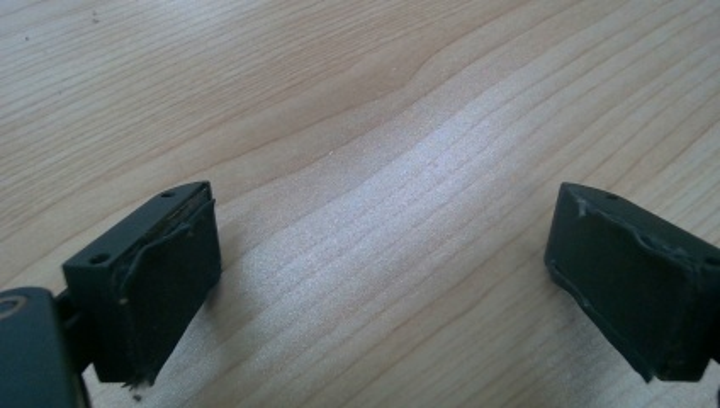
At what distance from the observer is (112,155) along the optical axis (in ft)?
0.36

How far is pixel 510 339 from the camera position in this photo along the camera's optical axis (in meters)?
0.09

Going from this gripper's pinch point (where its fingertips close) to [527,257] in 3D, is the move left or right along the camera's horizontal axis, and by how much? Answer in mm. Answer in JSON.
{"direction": "right", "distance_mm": 36}

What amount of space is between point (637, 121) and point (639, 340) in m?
0.09

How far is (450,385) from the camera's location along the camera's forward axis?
3.46 inches

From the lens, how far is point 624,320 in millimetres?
69

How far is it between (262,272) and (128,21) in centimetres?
10.9

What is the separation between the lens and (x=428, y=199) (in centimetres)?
10.8

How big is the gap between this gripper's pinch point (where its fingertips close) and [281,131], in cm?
4.3

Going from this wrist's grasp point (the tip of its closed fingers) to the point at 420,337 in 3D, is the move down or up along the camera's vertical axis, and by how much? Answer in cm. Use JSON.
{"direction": "down", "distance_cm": 3.1}

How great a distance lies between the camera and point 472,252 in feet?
0.33

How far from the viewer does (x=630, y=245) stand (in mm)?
67

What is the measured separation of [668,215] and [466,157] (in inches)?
2.40

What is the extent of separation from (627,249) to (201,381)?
0.10 metres

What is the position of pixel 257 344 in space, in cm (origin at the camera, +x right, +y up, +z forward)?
(-2.5, -3.4, 9.1)

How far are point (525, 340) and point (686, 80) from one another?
4.44 inches

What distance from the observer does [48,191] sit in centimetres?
10.6

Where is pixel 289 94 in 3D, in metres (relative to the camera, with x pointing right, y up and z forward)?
(-0.023, 0.036, 0.122)

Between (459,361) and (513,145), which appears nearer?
(459,361)

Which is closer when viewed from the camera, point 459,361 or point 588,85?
point 459,361

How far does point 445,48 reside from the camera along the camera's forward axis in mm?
132

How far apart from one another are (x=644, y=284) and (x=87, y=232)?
131 mm

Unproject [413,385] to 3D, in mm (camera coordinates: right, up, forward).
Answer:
(13, -43, 88)

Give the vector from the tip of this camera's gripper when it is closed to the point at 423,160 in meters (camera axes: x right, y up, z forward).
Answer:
(0.010, 0.015, 0.001)
